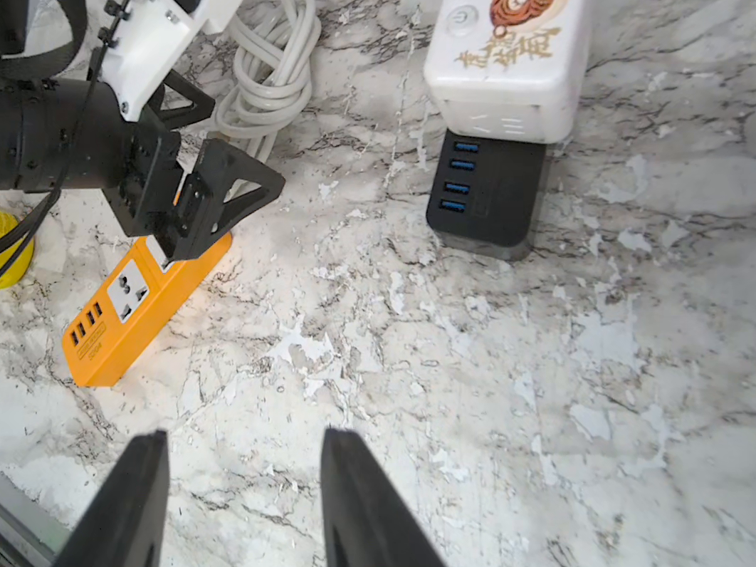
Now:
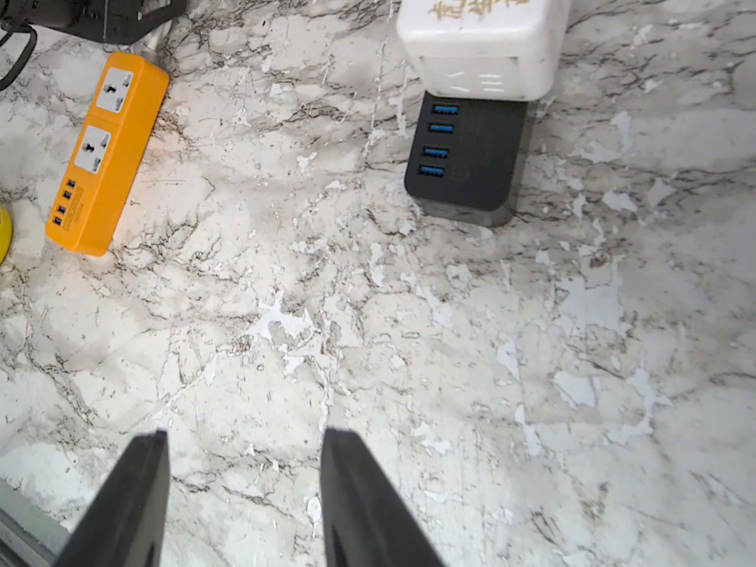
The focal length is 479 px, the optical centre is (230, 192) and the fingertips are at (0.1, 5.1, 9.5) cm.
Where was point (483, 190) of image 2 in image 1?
[502, 226]
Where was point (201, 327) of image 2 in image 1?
[221, 347]
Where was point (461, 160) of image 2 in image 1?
[482, 196]
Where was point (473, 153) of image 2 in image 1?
[494, 190]
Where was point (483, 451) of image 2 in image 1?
[500, 479]
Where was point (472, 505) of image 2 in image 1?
[489, 532]
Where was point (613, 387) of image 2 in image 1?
[628, 422]
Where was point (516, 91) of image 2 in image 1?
[536, 135]
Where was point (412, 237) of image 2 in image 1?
[432, 267]
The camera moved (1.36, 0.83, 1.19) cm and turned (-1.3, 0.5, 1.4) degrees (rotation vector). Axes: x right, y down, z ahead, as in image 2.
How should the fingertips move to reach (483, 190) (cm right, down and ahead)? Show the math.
In image 1: (502, 226)
Lens distortion: small, but non-square pixels can throw off triangulation
Depth ≈ 22.9 cm
Right of the camera = (x − centre x) × depth ÷ focal length = (483 − 230) × 22.9 ÷ 479 = 12.1 cm
Down from the camera = (y − centre y) × depth ÷ focal length = (190 − 192) × 22.9 ÷ 479 = -0.1 cm
From the fingertips = (right, down, depth) − fingertips = (12.1, -0.1, 22.9) − (0.1, 5.1, 9.5) = (12.0, -5.2, 13.4) cm
Would closing now pinch that exact spot? no
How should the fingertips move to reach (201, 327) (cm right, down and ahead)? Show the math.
In image 1: (221, 347)
Lens distortion: small
Corrected for the turn = (221, 347) rotated by (1.3, -0.5, -1.4) degrees = (221, 335)
Shift in x = 221 − 201 = 20 px
Pixels from centre = 221 − 230 = -9 px
Depth = (focal length × move right − pixels from centre × move ahead) ÷ shift = (479 × 1.36 − (-9) × 1.19) ÷ 20 = (651.44 − (-10.71)) ÷ 20 = 662.15 ÷ 20 = 33.1 cm
Right of the camera ≈ -2.0 cm
Down from the camera ≈ 8.7 cm
From the fingertips = (right, down, depth) − fingertips = (-2.0, 8.7, 33.1) − (0.1, 5.1, 9.5) = (-2.1, 3.6, 23.6) cm
Would closing now pinch that exact spot? no
